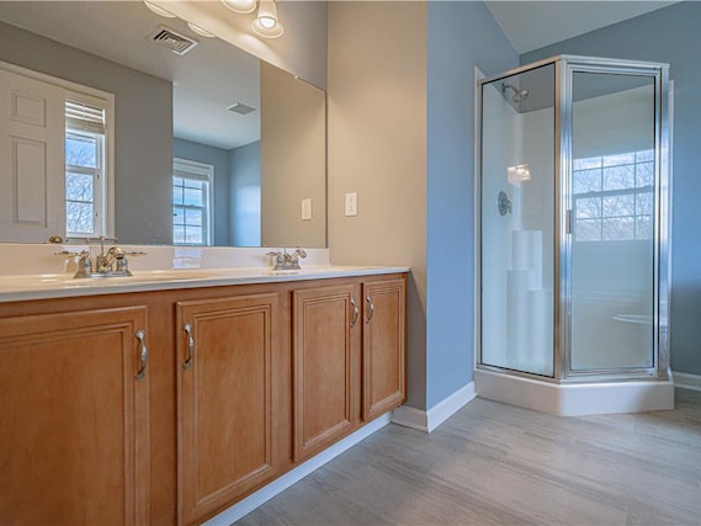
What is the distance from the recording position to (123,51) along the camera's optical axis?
1.44m

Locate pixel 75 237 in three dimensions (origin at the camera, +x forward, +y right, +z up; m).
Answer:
(1.31, -0.95, 0.09)

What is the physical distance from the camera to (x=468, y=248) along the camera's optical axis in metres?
2.31

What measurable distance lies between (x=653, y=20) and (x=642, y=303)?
200 centimetres

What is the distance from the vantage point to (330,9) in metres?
2.23

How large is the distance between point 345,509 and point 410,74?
198 centimetres

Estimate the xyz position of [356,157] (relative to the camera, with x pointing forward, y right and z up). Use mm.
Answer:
(2106, 39, 609)

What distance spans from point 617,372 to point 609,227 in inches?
37.5

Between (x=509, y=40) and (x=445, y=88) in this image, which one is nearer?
(x=445, y=88)

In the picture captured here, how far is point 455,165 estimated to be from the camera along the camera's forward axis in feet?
6.98

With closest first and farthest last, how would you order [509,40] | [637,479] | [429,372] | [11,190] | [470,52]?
[11,190] < [637,479] < [429,372] < [470,52] < [509,40]

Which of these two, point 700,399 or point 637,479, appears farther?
point 700,399

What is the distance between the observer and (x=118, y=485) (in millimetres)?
929

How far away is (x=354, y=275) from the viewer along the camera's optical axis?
1.61 meters

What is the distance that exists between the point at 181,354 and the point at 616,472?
1.73 m

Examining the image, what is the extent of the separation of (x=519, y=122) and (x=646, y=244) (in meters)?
1.14

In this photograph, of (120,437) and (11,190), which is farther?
(11,190)

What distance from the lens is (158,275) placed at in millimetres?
1432

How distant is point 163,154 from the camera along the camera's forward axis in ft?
5.15

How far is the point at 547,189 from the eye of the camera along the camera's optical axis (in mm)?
2295

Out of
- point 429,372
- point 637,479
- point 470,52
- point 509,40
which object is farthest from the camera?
point 509,40

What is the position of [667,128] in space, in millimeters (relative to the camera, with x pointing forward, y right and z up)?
(2152, 1927, 816)

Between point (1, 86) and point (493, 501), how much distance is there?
7.06 feet
